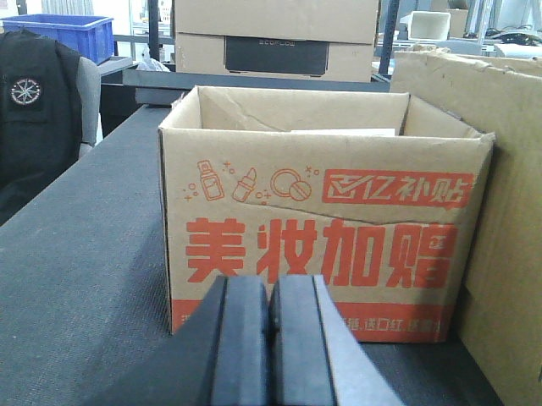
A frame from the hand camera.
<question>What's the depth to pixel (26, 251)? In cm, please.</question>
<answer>~41.3 centimetres.</answer>
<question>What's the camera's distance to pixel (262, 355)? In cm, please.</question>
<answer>~7.6 centimetres.</answer>
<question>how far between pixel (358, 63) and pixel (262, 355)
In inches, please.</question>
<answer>~42.0 inches.</answer>
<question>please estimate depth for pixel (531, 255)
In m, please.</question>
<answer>~0.245 metres.</answer>
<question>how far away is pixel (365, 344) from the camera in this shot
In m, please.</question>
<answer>~0.324 metres.</answer>
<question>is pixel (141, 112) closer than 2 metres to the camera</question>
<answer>Yes.</answer>
